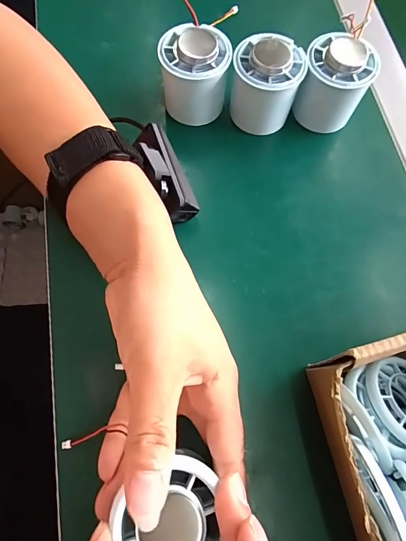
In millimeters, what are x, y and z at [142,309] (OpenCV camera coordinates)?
(-29, 19, 169)

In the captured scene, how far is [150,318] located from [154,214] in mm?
62

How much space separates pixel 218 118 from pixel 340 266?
164 millimetres

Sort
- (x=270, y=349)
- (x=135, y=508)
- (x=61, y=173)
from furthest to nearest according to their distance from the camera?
1. (x=270, y=349)
2. (x=61, y=173)
3. (x=135, y=508)

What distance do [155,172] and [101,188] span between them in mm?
44

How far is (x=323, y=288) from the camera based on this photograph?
0.857 feet

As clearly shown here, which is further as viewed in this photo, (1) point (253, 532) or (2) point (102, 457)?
(2) point (102, 457)

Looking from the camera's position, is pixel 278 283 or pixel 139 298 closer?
pixel 139 298

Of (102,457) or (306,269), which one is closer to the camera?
(102,457)

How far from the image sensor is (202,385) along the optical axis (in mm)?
189

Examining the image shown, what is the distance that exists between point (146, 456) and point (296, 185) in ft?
0.754

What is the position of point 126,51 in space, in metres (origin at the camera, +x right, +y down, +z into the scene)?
(-0.072, -0.204, 0.328)

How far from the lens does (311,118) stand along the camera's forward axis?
292 mm

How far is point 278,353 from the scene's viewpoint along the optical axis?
0.805 feet

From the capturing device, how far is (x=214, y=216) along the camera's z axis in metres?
0.281

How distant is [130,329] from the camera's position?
16.7cm

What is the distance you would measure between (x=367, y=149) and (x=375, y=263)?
10.5 centimetres

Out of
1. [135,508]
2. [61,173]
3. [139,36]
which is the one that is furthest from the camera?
[139,36]

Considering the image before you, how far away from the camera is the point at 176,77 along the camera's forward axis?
0.856 ft

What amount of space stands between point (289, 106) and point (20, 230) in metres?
0.964

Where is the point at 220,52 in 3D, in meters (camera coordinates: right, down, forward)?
(0.013, -0.164, 0.263)

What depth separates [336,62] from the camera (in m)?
0.261

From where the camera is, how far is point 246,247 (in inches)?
10.74
